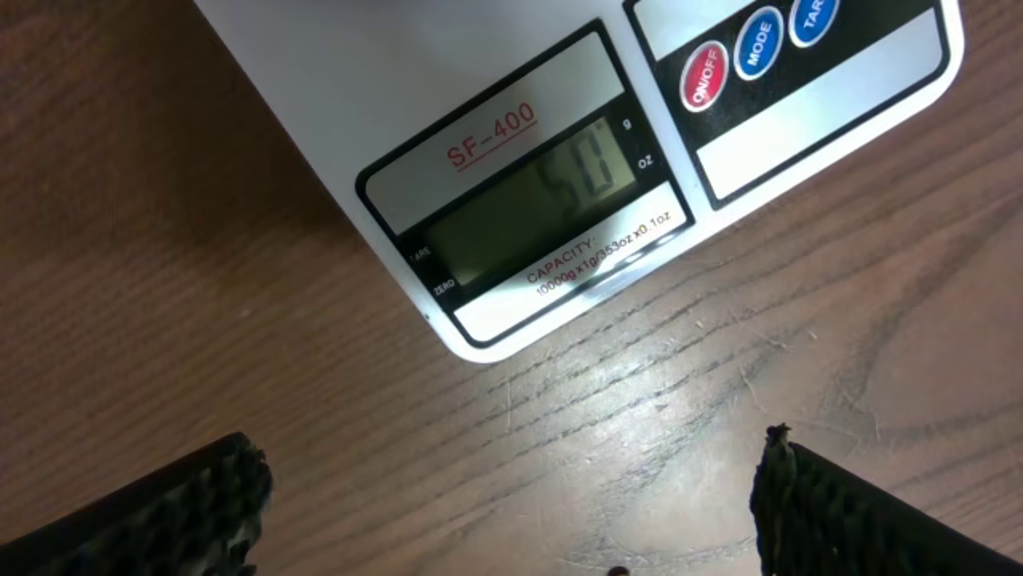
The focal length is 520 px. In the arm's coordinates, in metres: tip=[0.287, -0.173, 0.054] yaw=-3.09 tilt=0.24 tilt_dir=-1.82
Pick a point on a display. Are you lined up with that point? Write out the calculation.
Display: pixel (517, 218)
Going straight down, the gripper lands at: (498, 368)
Error right in the picture ≈ 0.004 m
Error up in the picture ≈ 0.042 m
Picture right, in the arm's axes = (cos(yaw), sin(yaw)) = (cos(-3.09), sin(-3.09)) = (-0.999, -0.052)
Picture up, in the arm's axes = (-sin(yaw), cos(yaw)) = (0.052, -0.999)
Move = error right × picture right + error up × picture up = 0.004 × (-0.999, -0.052) + 0.042 × (0.052, -0.999) = (-0.002, -0.042) m
Target = tip + move = (0.287, -0.173) + (-0.002, -0.042) = (0.285, -0.215) m
Length of the move = √((-0.002)² + (-0.042)²) = 0.042 m
Lined up (within 0.02 m)? 0.042 ≥ 0.02, so no
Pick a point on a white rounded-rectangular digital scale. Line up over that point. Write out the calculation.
White rounded-rectangular digital scale: pixel (537, 138)
Going straight down, the gripper lands at: (498, 368)
Error right in the picture ≈ 0.009 m
Error up in the picture ≈ 0.061 m
Picture right, in the arm's axes = (cos(yaw), sin(yaw)) = (cos(-3.09), sin(-3.09)) = (-0.999, -0.052)
Picture up, in the arm's axes = (-sin(yaw), cos(yaw)) = (0.052, -0.999)
Move = error right × picture right + error up × picture up = 0.009 × (-0.999, -0.052) + 0.061 × (0.052, -0.999) = (-0.006, -0.061) m
Target = tip + move = (0.287, -0.173) + (-0.006, -0.061) = (0.281, -0.234) m
Length of the move = √((-0.006)² + (-0.061)²) = 0.061 m
Already lined up (within 0.02 m)? 0.061 ≥ 0.02, so no
